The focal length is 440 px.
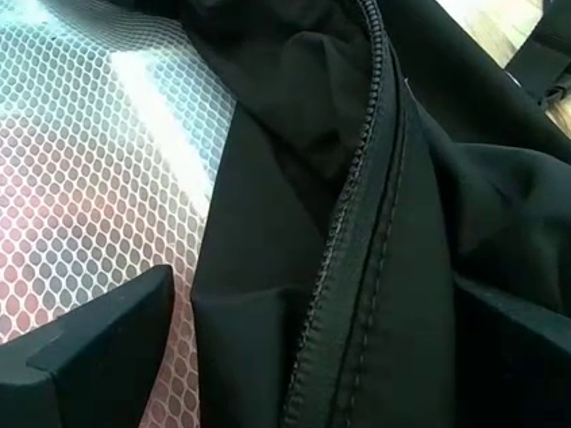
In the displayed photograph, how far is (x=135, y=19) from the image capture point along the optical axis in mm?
164

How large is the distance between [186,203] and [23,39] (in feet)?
0.274

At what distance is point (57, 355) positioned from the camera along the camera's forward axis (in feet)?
0.201

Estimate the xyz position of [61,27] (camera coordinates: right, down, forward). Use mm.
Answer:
(-79, -66, 151)

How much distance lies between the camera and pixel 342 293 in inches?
2.94

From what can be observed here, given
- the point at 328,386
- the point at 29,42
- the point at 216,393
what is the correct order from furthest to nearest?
the point at 29,42, the point at 216,393, the point at 328,386

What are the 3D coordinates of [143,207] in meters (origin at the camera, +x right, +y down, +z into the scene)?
(-0.039, -0.002, 0.118)

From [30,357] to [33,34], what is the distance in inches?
5.01

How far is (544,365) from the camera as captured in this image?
0.232 feet

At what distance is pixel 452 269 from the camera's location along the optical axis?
96 mm

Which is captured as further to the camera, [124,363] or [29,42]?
[29,42]

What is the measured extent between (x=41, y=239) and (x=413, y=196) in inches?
3.49

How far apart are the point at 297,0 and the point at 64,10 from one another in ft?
0.290

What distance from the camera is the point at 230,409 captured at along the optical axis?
0.090 metres

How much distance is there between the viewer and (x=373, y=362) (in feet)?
0.235

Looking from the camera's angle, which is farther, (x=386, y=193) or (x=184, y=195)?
(x=184, y=195)

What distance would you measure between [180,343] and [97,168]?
54mm

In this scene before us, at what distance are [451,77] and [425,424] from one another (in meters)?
0.117

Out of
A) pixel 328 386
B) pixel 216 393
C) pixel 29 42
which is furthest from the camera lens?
pixel 29 42

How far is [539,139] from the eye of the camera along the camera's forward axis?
139mm

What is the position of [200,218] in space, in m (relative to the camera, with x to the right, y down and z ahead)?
(-0.024, 0.001, 0.121)

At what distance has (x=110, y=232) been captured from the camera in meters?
0.112

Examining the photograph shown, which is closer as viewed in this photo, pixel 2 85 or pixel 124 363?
pixel 124 363
